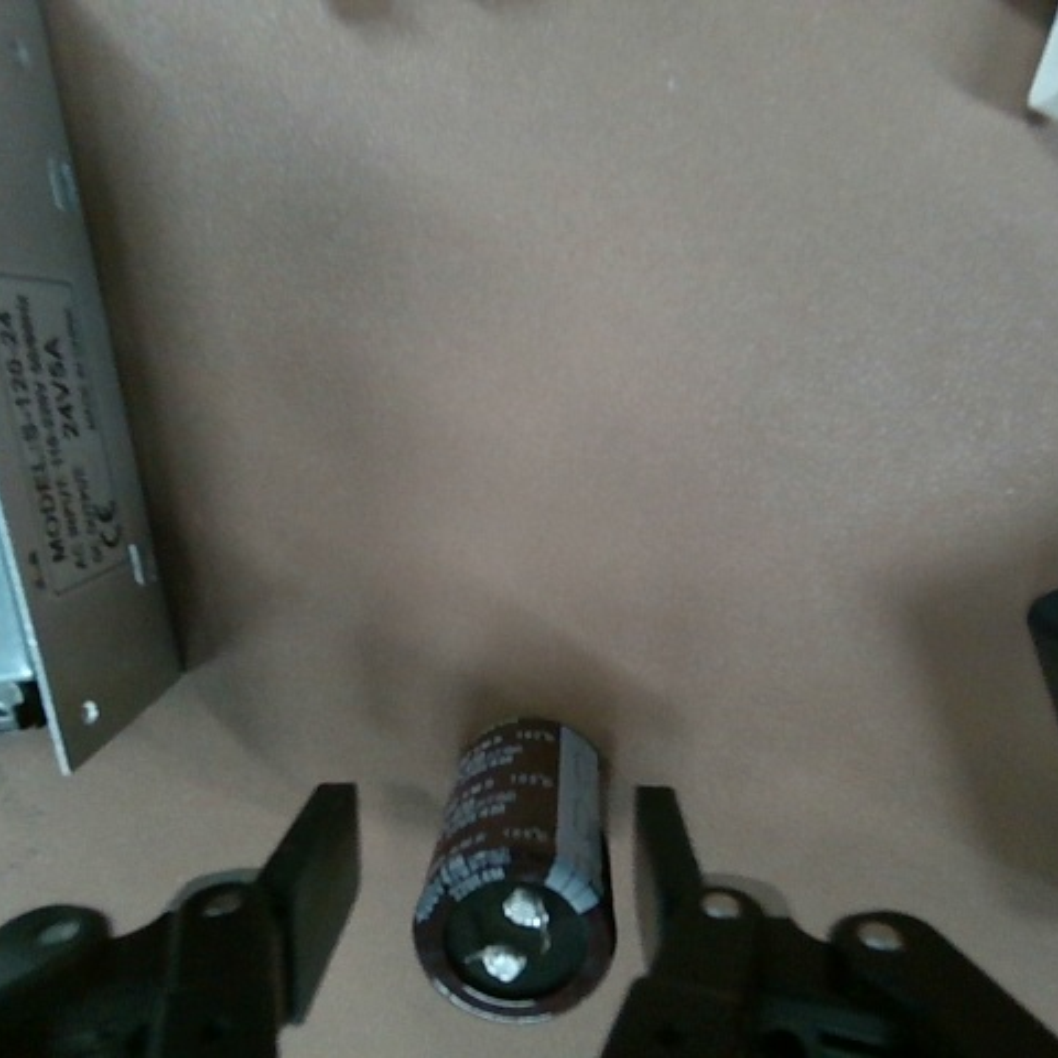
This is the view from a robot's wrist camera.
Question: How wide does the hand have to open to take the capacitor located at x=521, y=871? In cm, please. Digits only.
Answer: 2.6

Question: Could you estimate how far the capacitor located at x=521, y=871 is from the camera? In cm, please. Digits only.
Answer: 11.6

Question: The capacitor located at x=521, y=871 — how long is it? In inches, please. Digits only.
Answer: 1.9

